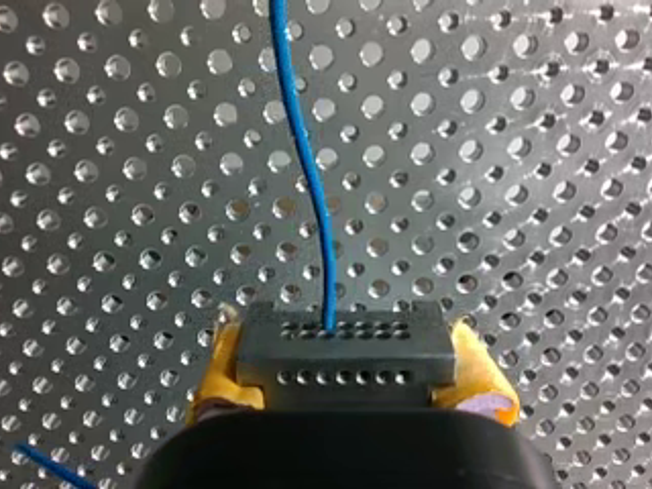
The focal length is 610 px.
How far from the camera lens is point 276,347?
120mm

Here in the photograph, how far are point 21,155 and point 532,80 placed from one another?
210 millimetres

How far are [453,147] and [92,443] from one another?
8.76 inches

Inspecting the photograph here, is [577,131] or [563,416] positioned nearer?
[577,131]

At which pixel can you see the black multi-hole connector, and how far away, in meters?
(345, 339), 0.121 meters

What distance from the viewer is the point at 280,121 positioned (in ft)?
0.829

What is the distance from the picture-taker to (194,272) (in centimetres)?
27.4

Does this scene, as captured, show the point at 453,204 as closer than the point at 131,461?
Yes

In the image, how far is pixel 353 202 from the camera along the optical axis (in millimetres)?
264

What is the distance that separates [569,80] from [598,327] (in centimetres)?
11.4

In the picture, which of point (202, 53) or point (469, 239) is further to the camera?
point (469, 239)

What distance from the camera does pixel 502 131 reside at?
10.02 inches

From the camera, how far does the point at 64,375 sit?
0.290 meters

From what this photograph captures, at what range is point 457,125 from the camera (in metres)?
0.253

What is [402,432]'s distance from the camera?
0.081 meters

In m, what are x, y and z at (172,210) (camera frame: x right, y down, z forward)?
(-0.066, -0.014, 0.265)

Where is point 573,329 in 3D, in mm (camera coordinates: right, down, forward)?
(116, 40, 285)

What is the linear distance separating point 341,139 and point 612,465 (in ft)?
0.714
